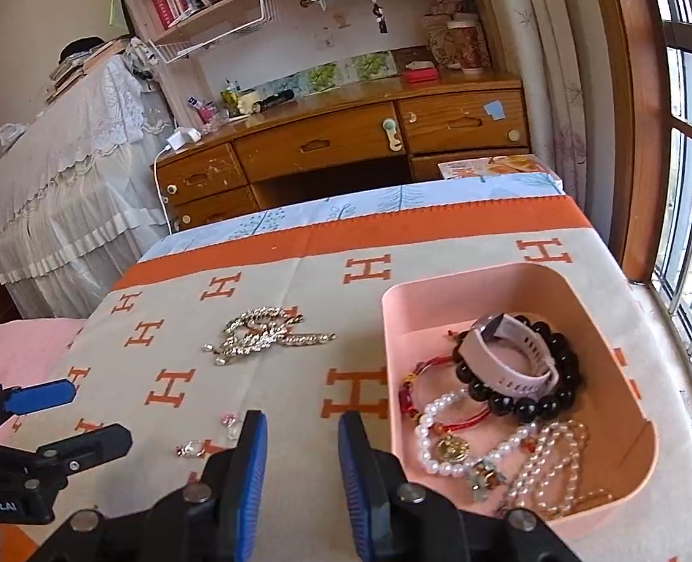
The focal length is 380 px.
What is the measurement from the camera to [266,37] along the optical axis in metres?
1.278

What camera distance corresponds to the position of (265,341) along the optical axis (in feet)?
0.995

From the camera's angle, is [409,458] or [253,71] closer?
[409,458]

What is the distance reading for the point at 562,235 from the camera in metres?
0.333

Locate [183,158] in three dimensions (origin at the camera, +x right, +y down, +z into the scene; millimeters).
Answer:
(-516, -415, 1095)

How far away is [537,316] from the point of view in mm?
252

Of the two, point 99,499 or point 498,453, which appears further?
point 99,499

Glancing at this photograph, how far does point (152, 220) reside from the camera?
49.72 inches

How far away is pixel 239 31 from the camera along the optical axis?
1.076 m

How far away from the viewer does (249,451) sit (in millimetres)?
89

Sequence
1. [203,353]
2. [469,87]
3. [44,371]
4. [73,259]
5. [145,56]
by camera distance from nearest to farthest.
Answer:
[203,353], [44,371], [469,87], [145,56], [73,259]

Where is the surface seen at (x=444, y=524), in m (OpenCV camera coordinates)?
(0.022, 0.050, 0.064)

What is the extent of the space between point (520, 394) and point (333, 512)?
0.124 metres

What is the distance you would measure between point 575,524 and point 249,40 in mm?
1690

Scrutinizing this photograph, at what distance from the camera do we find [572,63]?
25.83 inches

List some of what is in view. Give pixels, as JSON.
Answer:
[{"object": "pink box", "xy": [623, 404]}, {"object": "pink watch", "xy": [507, 361]}]

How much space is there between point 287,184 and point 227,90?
636 mm

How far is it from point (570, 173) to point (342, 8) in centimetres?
100.9
